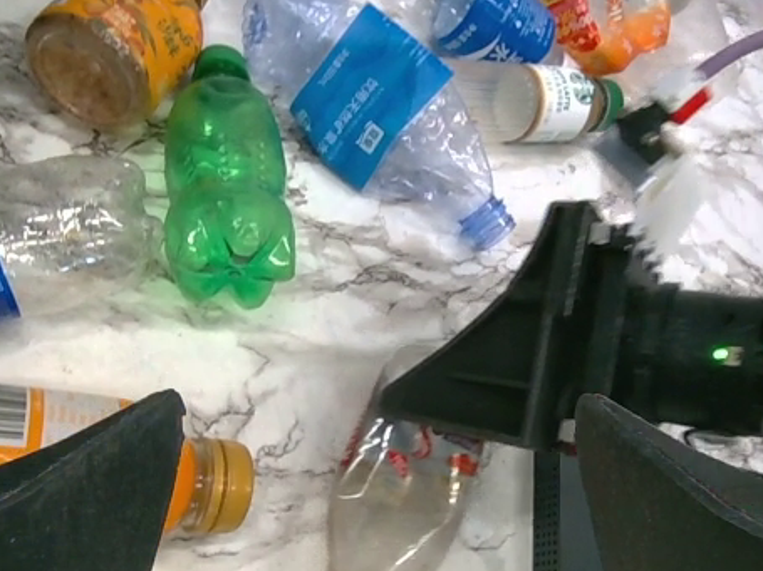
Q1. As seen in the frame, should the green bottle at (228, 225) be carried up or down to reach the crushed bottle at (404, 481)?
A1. down

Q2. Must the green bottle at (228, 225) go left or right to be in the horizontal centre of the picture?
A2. right

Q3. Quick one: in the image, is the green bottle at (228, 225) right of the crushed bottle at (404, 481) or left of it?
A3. left

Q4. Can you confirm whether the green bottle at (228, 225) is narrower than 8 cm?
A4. yes

